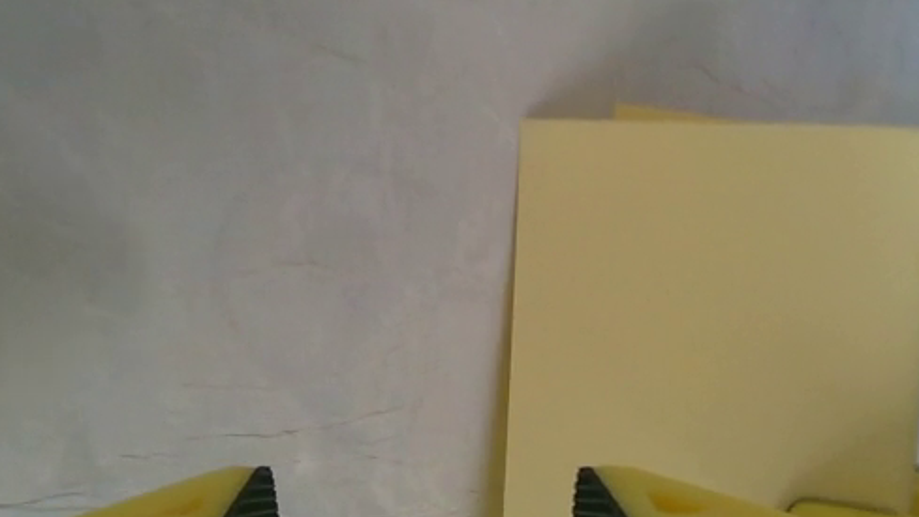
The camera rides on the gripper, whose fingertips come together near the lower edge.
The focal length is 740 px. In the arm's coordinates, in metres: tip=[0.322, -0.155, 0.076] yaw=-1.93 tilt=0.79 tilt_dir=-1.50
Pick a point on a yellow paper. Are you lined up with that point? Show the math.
Yellow paper: at (722, 307)
Where the gripper would land if lowered straight down: (209, 383)
Offset right in the picture ≈ 0.104 m
Offset up in the picture ≈ 0.004 m
Picture right, in the arm's axes = (cos(yaw), sin(yaw)) = (cos(-1.93), sin(-1.93)) = (-0.352, -0.936)
Picture up, in the arm's axes = (-sin(yaw), cos(yaw)) = (0.936, -0.352)
Move = offset right × picture right + offset up × picture up = 0.104 × (-0.352, -0.936) + 0.004 × (0.936, -0.352) = (-0.033, -0.099) m
New position = tip + move = (0.322, -0.155) + (-0.033, -0.099) = (0.289, -0.254) m
Length of the move = √((-0.033)² + (-0.099)²) = 0.104 m
Lined up (within 0.02 m)? 0.104 ≥ 0.02, so no
